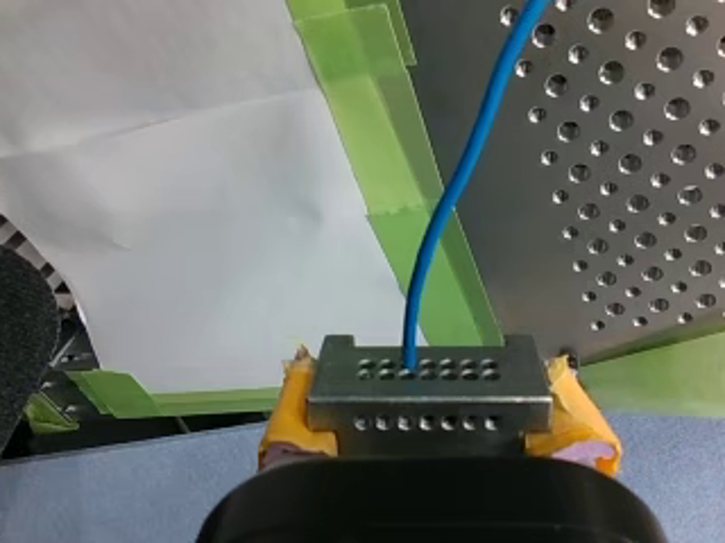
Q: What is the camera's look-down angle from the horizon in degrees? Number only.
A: 43
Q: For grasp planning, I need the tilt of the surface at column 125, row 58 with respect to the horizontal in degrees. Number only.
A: 5
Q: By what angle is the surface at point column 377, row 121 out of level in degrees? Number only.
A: 0
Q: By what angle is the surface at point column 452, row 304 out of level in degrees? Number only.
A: 0
